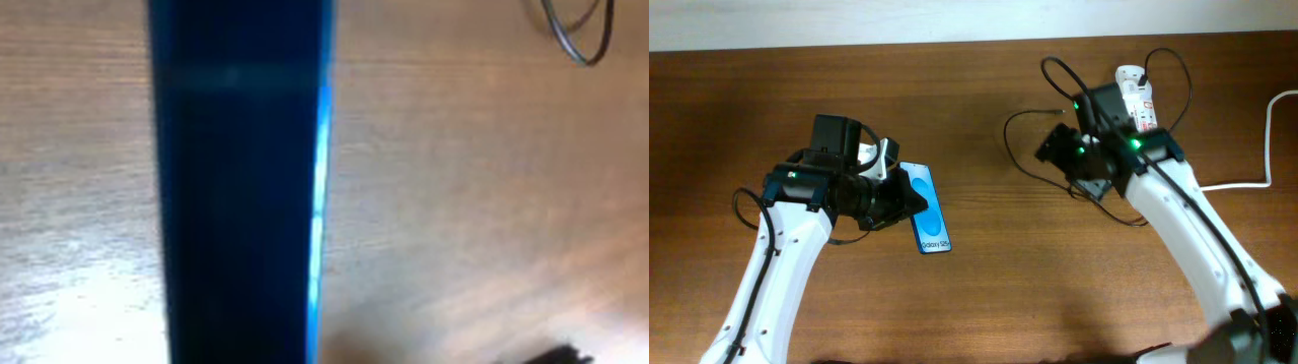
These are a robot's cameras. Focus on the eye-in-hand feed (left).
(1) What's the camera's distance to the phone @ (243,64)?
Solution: 5 cm.
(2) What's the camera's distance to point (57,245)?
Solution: 29 cm.
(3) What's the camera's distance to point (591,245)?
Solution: 64 cm.
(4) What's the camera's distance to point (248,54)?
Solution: 5 cm.
